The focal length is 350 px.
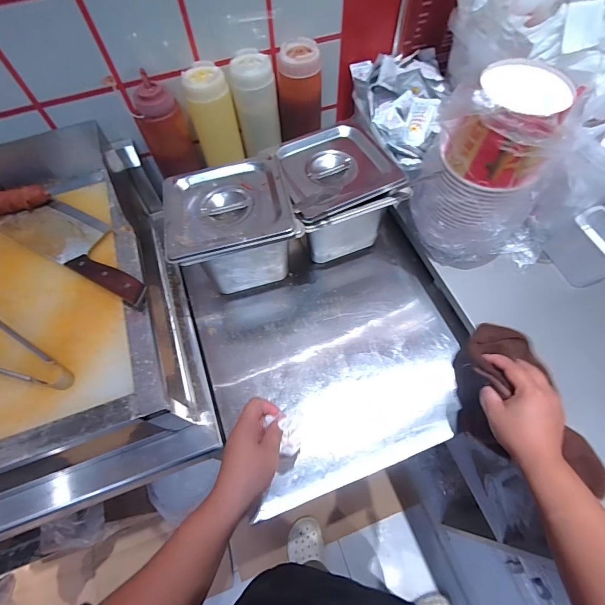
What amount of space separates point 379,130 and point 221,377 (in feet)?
1.559

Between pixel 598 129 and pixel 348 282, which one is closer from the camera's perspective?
pixel 598 129

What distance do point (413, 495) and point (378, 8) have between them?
1236 millimetres

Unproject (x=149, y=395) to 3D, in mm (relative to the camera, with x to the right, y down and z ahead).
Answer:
(-174, 106, 400)

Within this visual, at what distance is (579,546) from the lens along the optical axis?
304 millimetres

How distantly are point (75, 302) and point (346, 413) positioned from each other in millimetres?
397

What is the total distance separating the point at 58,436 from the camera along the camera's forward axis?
380mm

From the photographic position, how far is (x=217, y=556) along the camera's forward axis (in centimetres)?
32.3

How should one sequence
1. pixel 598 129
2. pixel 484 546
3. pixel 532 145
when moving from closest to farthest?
pixel 532 145, pixel 598 129, pixel 484 546

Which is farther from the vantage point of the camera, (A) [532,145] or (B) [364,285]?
(B) [364,285]

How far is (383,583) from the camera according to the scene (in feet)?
3.383

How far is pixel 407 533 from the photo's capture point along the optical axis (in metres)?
1.087

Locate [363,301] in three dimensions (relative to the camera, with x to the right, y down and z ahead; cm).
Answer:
(10.1, -0.1, 58.8)

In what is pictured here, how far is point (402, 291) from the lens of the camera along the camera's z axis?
0.594 meters

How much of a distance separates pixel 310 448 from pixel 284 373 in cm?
11.2

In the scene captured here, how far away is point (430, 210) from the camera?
514mm

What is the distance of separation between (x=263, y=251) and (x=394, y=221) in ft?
0.862

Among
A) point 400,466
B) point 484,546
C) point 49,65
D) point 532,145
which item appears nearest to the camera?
point 532,145

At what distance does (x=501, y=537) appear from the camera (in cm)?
68.0

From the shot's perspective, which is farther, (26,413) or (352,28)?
(352,28)

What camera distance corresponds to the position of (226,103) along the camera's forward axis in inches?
21.60

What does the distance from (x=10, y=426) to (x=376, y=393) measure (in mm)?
453

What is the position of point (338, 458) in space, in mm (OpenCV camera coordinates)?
(50, 213, 479)
